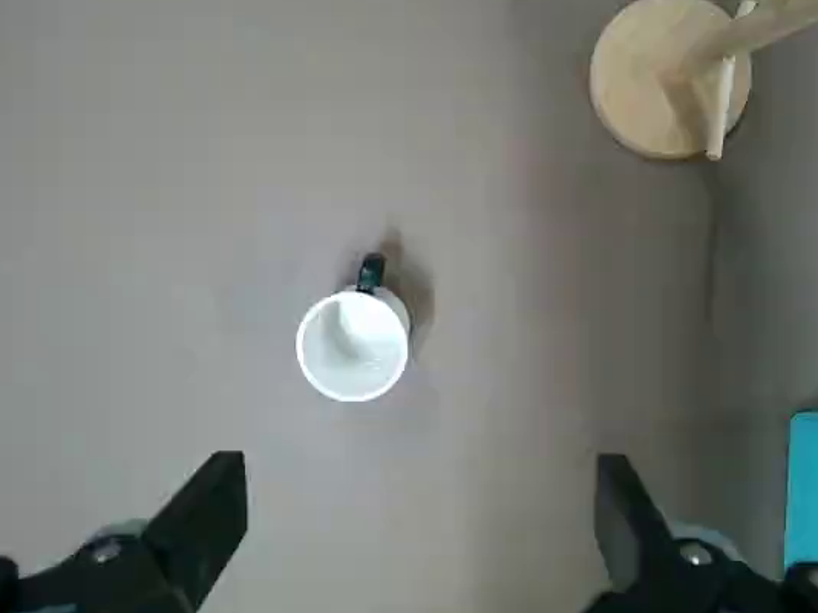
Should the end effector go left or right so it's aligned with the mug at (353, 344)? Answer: Left
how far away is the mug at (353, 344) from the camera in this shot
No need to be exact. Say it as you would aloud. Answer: Fifty-nine centimetres
